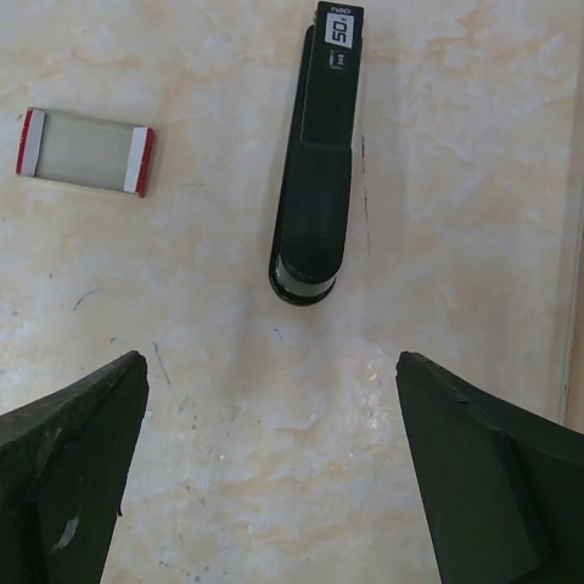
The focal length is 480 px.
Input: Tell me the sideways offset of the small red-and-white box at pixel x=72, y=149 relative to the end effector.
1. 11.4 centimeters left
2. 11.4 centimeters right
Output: 1.
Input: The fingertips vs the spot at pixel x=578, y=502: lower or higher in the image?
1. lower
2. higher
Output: 2.
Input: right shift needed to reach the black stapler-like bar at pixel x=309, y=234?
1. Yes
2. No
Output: 1.
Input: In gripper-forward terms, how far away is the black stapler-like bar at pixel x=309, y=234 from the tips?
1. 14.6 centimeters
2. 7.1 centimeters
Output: 2.
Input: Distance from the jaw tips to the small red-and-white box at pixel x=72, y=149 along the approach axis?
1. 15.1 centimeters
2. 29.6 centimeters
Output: 1.
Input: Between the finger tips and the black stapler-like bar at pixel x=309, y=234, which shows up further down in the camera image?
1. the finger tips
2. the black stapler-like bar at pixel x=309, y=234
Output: 1.
